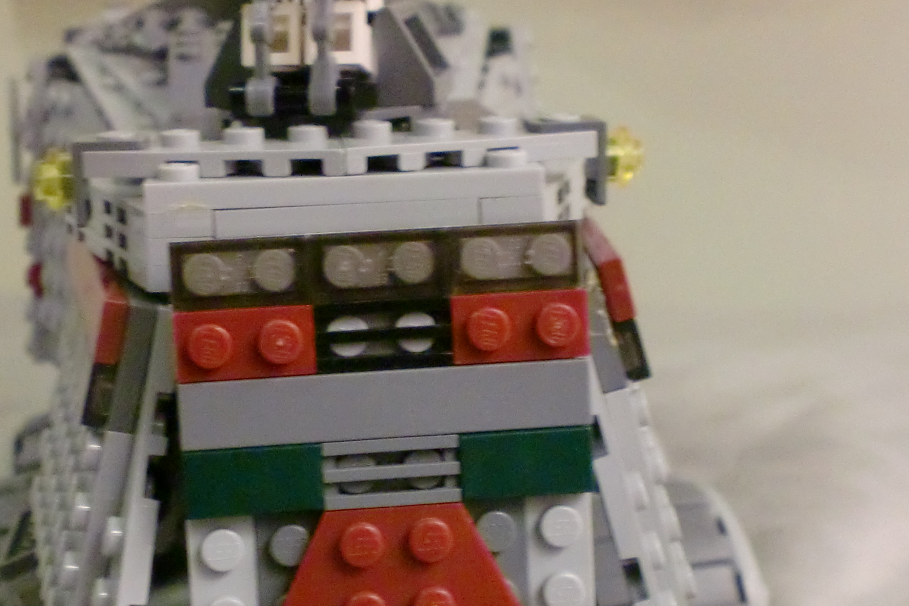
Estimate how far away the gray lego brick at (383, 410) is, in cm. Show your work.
Edge pixels: (179, 418), (591, 392)
True size ~ 4.8 cm
Size in pixels = sqrt((591 - 179)**2 + (418 - 392)**2) = 413 px
Focal length ~ 1530 px
Depth = focal length * true size / size in pixels = 1530 * 4.8 / 413 = 17.8 cm
